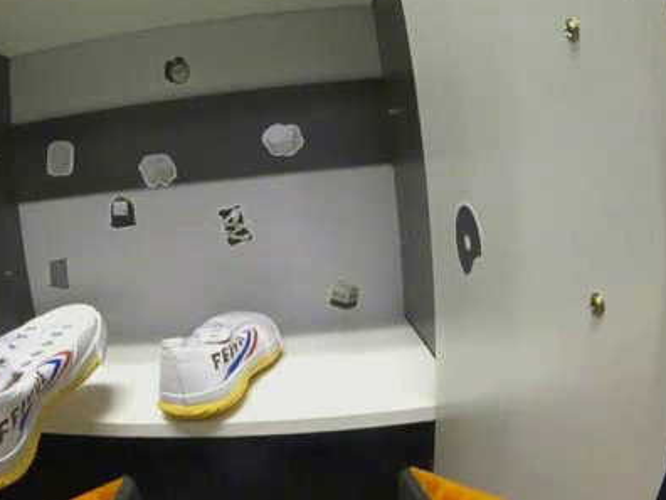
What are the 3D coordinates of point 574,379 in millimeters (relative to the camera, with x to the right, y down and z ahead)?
(95, 57, 189)

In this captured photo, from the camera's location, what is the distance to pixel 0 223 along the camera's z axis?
0.600 metres

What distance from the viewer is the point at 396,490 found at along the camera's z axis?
0.564 m

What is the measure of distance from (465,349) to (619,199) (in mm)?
201

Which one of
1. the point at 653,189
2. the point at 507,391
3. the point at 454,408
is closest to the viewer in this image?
the point at 653,189

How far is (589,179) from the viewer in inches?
6.61

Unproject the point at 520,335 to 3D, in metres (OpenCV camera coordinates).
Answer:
(0.091, 0.047, 0.244)

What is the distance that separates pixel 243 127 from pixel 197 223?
15.4cm

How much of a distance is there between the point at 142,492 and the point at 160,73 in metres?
0.616

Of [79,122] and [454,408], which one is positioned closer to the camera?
[454,408]

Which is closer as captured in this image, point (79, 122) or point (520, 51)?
point (520, 51)

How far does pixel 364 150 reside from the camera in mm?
684

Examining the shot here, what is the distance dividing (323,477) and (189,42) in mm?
654

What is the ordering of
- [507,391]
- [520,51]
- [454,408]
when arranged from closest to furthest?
[520,51], [507,391], [454,408]

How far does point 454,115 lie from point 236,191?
424 mm

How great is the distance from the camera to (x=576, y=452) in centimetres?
18.4

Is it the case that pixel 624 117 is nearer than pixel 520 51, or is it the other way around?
pixel 624 117

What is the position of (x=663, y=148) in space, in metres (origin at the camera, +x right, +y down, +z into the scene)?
(0.094, -0.030, 0.128)

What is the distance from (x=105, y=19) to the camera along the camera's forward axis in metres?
0.558

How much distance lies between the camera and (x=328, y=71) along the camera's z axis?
2.182 feet

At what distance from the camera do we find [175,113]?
2.153 ft

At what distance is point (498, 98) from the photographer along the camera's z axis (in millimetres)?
234

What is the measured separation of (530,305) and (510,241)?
0.037 metres
